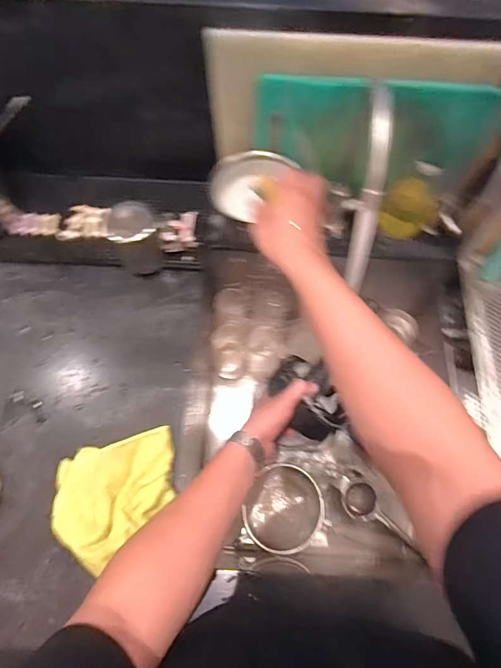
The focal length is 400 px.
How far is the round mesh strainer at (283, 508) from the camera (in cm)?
78.1
